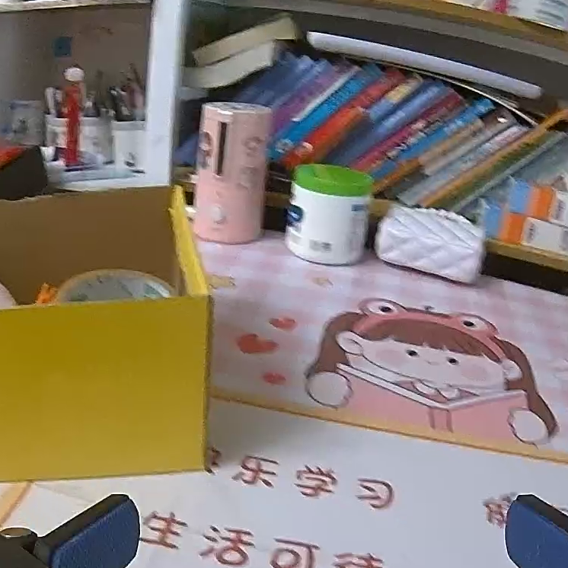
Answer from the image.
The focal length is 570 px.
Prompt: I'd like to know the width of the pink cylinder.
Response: Width-wise, the pink cylinder comes in at 8.4cm.

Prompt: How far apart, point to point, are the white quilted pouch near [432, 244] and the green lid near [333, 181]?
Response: Straight-line distance, the white quilted pouch to the green lid: 13.7cm.

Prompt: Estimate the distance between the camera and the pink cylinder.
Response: The camera sees the pink cylinder at a depth of 63.7cm.

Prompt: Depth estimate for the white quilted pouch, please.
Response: Relative to the camera, the white quilted pouch sits at a depth of 65.0cm.

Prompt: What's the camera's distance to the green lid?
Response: The distance from the camera to the green lid is 61.6cm.

